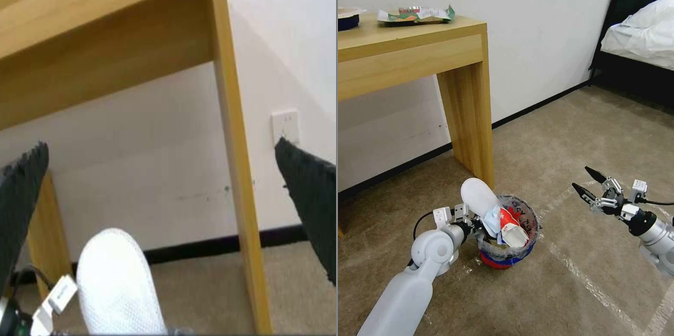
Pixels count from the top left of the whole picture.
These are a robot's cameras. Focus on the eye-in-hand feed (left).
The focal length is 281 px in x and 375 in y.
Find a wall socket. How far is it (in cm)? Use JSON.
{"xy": [286, 126], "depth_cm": 101.2}
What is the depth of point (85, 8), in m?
0.628
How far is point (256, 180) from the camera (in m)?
1.060
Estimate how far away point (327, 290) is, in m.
0.816
